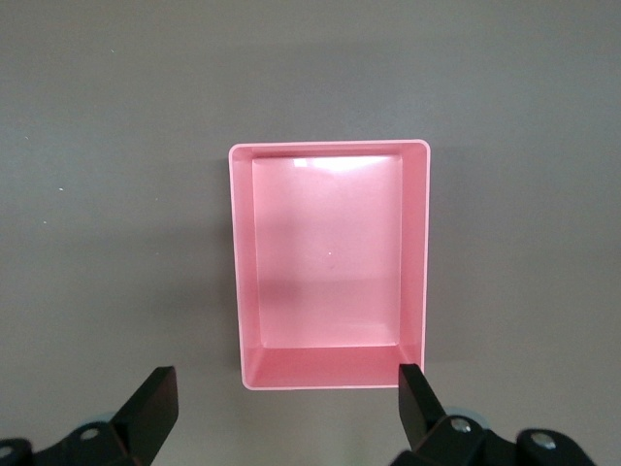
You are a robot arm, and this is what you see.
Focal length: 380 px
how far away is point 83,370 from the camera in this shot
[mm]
605mm
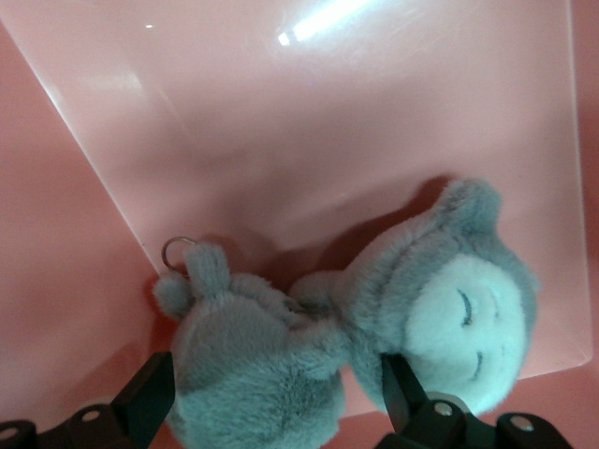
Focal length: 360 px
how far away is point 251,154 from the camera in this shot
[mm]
170mm
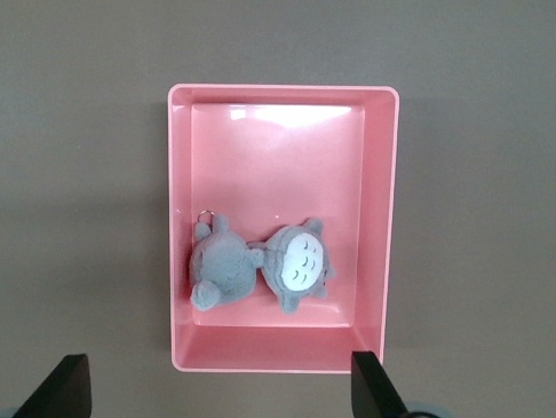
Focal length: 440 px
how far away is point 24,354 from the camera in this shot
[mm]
594mm
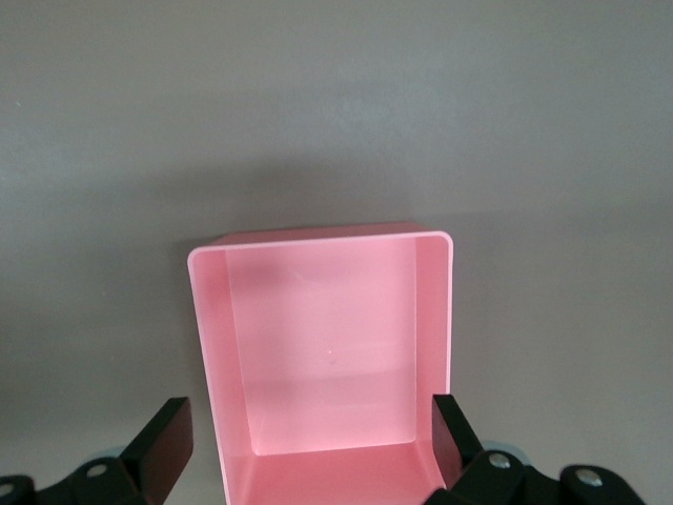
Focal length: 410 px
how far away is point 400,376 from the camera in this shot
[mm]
515mm
